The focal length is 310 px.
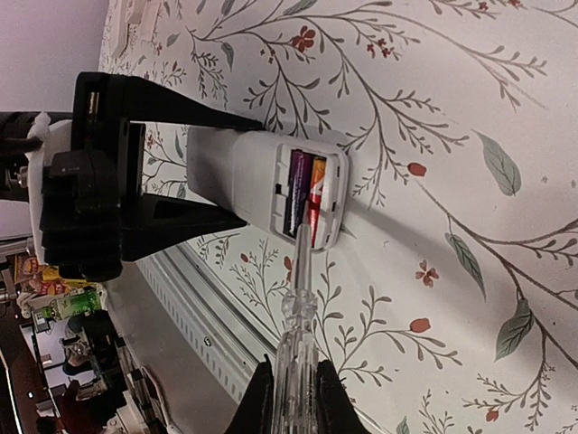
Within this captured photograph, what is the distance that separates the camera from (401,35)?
11.1cm

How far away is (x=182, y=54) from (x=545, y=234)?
0.288m

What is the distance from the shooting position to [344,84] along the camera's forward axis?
13.6cm

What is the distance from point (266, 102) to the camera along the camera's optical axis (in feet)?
0.573

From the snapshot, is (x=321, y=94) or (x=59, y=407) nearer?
(x=321, y=94)

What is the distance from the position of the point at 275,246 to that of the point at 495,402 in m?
0.151

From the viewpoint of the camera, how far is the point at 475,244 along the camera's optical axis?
10.6cm

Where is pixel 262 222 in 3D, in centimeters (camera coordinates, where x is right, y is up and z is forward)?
(-1.5, -0.4, 16.7)

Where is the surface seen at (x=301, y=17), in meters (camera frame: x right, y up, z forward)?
(0.006, 0.108, 0.146)

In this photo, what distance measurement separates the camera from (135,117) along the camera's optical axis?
0.131 meters

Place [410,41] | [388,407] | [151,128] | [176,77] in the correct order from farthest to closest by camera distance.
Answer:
[151,128], [176,77], [388,407], [410,41]

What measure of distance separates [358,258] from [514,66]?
0.110 meters

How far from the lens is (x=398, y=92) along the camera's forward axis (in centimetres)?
11.8

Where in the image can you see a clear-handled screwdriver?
[295, 330]

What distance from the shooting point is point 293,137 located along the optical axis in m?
0.150

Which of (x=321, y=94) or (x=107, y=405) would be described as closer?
(x=321, y=94)

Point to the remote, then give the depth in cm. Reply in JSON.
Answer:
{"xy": [262, 181], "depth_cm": 16.0}

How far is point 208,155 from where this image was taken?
19.5 cm

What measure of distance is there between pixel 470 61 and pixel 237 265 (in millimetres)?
192
